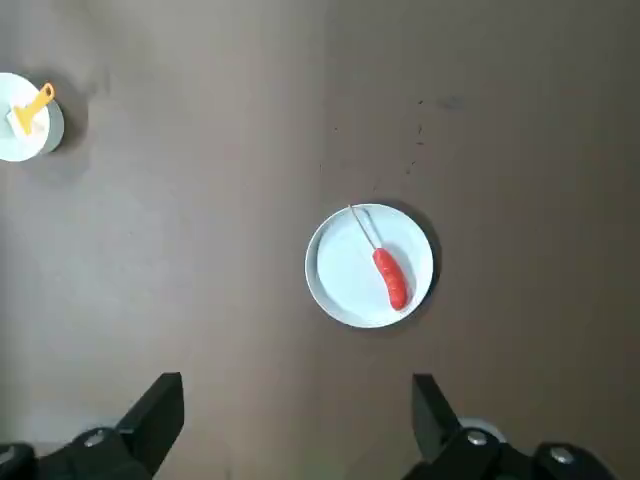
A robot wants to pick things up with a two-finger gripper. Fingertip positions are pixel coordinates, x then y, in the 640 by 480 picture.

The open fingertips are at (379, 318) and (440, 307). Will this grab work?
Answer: No

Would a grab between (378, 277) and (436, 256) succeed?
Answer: Yes

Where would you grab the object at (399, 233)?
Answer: [[371, 265], [434, 256]]

